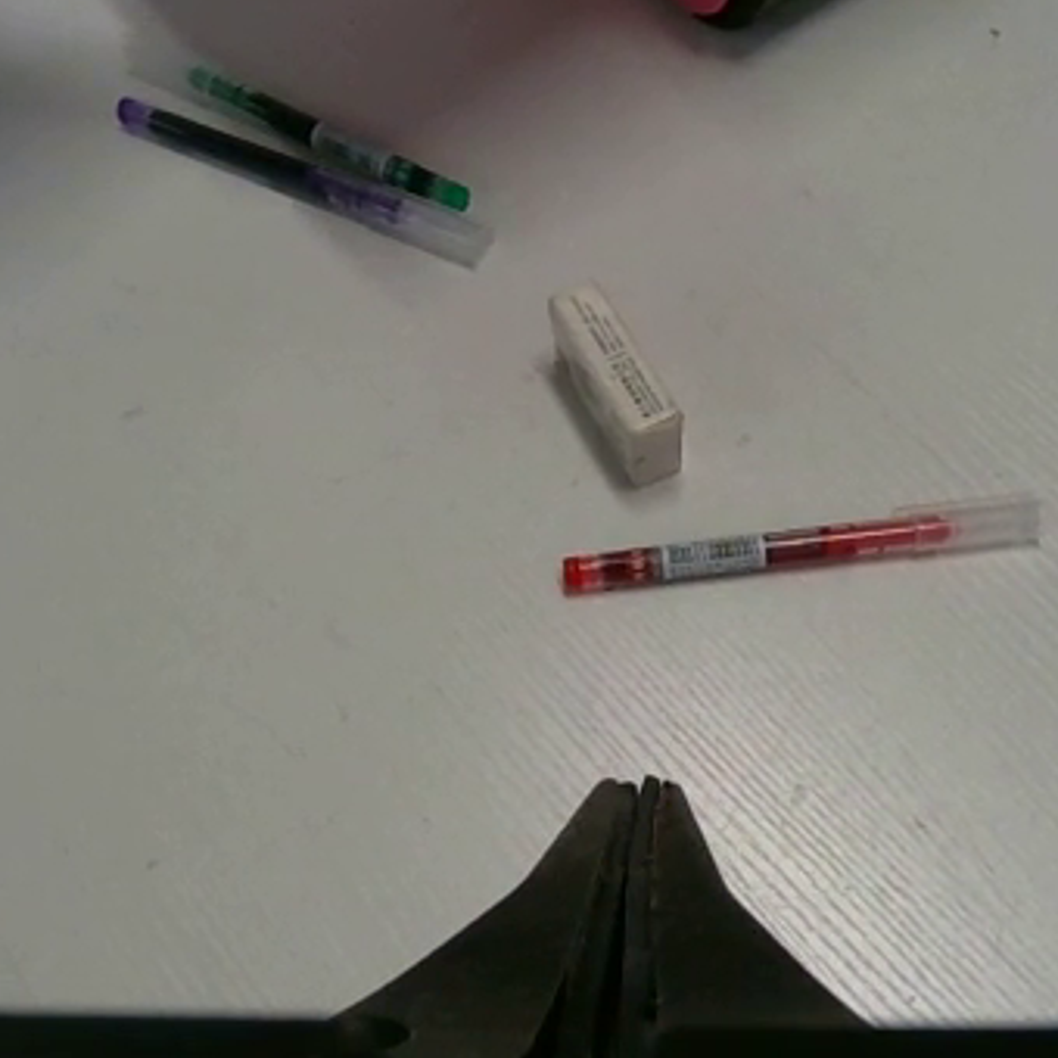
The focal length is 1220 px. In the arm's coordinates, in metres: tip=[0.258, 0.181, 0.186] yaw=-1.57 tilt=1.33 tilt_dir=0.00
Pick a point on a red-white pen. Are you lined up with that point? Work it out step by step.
Red-white pen: at (978, 521)
Spot straight below the gripper: (650, 1037)
Offset right in the picture ~ 0.093 m
Offset up in the picture ~ 0.148 m
Picture right, in the arm's axes = (cos(yaw), sin(yaw)) = (cos(-1.57), sin(-1.57)) = (0.001, -1.000)
Picture up, in the arm's axes = (-sin(yaw), cos(yaw)) = (1.000, 0.001)
Move = offset right * picture right + offset up * picture up = 0.093 * (0.001, -1.000) + 0.148 * (1.000, 0.001) = (0.148, -0.093) m
Target = tip + move = (0.258, 0.181) + (0.148, -0.093) = (0.406, 0.088) m
Distance to move = sqrt(0.148**2 + (-0.093)**2) = 0.175 m
Lined up (within 0.02 m)? 0.175 >= 0.02, so no
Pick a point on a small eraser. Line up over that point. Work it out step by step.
Small eraser: at (639, 424)
Spot straight below the gripper: (650, 1037)
Offset right in the picture ~ -0.007 m
Offset up in the picture ~ 0.161 m
Picture right, in the arm's axes = (cos(yaw), sin(yaw)) = (cos(-1.57), sin(-1.57)) = (0.001, -1.000)
Picture up, in the arm's axes = (-sin(yaw), cos(yaw)) = (1.000, 0.001)
Move = offset right * picture right + offset up * picture up = -0.007 * (0.001, -1.000) + 0.161 * (1.000, 0.001) = (0.161, 0.007) m
Target = tip + move = (0.258, 0.181) + (0.161, 0.007) = (0.419, 0.188) m
Distance to move = sqrt(0.161**2 + 0.007**2) = 0.161 m
Already lined up (within 0.02 m)? 0.161 >= 0.02, so no
